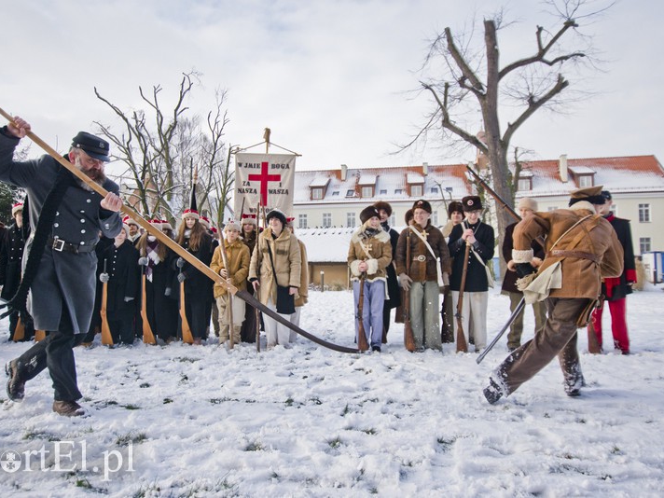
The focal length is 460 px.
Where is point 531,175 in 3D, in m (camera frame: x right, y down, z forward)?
(17.92, -6.59, 41.58)

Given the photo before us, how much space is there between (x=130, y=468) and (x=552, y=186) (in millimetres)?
43935

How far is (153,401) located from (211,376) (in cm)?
96

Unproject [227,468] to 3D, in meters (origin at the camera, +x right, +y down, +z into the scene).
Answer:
(-0.58, 1.21, 2.53)

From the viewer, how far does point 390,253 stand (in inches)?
254

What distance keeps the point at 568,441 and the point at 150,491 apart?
251 cm

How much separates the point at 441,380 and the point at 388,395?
0.78m

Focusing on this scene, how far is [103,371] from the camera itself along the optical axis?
4891mm

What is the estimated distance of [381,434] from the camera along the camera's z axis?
3.09m

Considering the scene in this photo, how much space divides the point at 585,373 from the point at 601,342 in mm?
1612

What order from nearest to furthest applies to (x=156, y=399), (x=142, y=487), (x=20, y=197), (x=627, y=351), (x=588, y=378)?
(x=142, y=487), (x=156, y=399), (x=588, y=378), (x=627, y=351), (x=20, y=197)

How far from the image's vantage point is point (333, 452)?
2786 mm

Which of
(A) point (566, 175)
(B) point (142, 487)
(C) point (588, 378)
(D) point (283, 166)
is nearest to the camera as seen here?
(B) point (142, 487)

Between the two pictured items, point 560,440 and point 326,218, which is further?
point 326,218

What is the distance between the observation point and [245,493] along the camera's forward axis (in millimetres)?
2254

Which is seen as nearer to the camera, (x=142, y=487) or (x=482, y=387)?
(x=142, y=487)

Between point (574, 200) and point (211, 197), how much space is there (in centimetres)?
2780

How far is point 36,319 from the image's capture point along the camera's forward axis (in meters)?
3.36

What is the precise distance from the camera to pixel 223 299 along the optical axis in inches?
270

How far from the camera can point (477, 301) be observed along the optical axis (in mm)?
6275

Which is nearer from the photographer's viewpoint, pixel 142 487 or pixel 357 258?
pixel 142 487

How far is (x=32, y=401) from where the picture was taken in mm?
3645

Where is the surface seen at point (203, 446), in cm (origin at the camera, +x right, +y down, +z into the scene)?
(-79, 121, 281)
